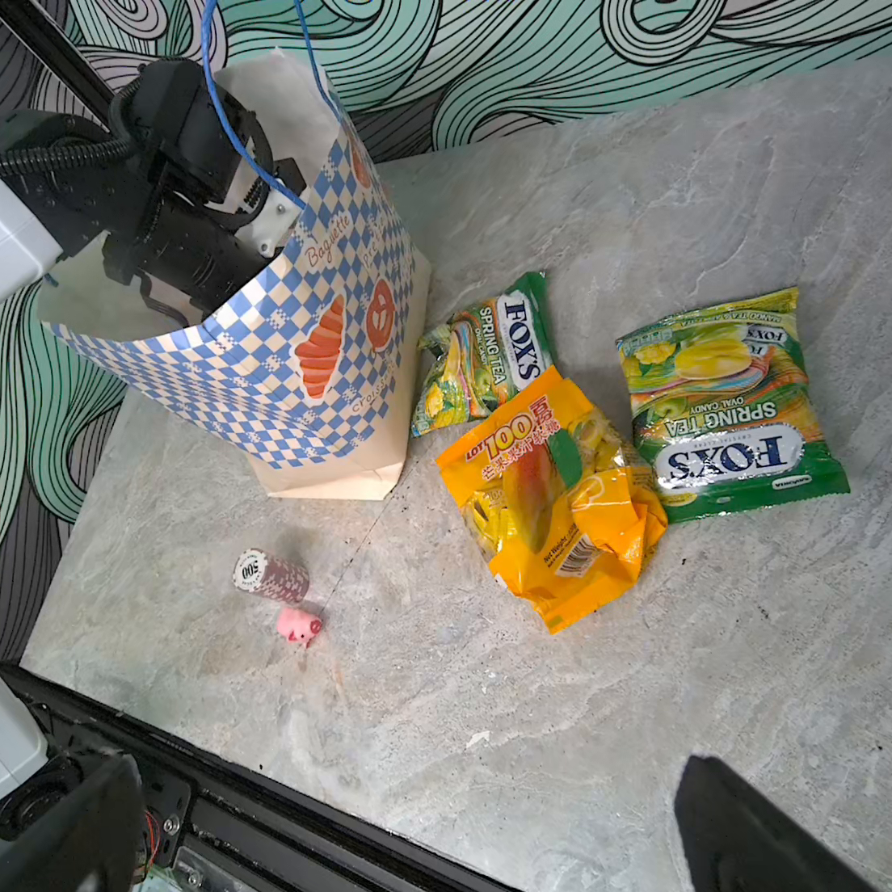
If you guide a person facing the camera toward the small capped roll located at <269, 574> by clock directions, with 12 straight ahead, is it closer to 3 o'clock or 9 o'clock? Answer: 3 o'clock.
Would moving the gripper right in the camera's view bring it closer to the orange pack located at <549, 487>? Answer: Yes.
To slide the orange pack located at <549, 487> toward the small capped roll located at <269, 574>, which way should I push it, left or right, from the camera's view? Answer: Left.
